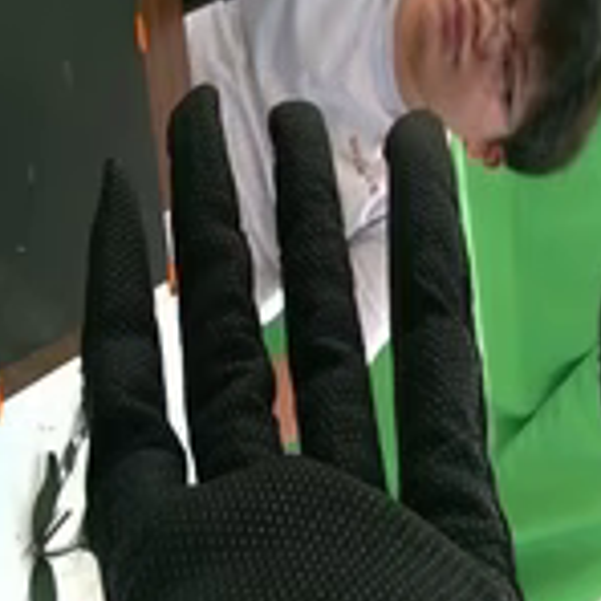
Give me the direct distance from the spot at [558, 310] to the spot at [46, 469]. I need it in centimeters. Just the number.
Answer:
129.0
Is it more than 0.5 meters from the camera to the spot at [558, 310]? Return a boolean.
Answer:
true
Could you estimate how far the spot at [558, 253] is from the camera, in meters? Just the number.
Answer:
1.219
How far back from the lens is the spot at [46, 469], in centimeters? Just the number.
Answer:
20.1
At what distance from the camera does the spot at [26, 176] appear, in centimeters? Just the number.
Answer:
20.5
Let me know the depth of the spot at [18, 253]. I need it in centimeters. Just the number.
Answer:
19.6
